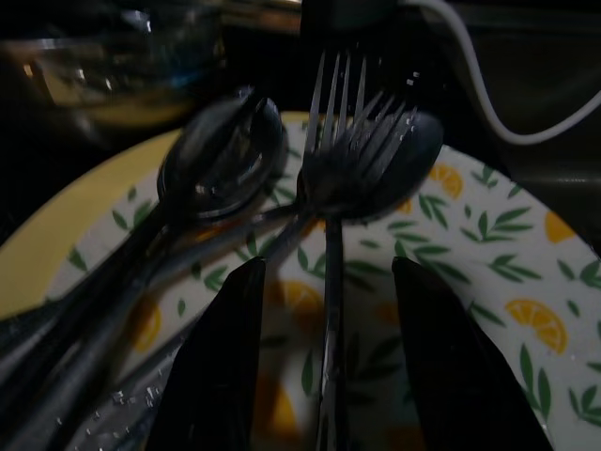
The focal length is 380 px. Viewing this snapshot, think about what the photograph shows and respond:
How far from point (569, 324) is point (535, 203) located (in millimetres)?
51

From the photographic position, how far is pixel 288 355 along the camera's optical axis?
11.8cm

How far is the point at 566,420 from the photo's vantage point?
0.11m

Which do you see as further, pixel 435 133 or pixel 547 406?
pixel 435 133

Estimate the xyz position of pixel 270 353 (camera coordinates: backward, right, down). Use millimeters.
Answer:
(-119, -9, 39)

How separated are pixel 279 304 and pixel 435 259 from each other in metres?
0.06

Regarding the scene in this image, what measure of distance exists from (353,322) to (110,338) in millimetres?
75

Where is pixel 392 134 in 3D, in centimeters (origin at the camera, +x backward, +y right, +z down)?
(-16.1, 4.0, -4.2)

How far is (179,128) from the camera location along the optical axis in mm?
178

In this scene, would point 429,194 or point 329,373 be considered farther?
point 429,194

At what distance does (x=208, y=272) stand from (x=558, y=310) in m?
0.13

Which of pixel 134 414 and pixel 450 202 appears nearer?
pixel 134 414

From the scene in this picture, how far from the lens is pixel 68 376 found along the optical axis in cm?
10.1

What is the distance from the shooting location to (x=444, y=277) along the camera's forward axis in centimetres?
14.0

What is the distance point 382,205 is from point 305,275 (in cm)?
4.2

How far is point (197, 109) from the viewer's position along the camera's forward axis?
174 millimetres

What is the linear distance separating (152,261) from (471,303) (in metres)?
0.11

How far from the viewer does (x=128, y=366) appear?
0.12 meters

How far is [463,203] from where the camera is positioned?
160mm

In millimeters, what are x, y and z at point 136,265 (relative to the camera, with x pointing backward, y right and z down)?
(-122, -54, 11)

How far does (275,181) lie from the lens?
0.526 ft
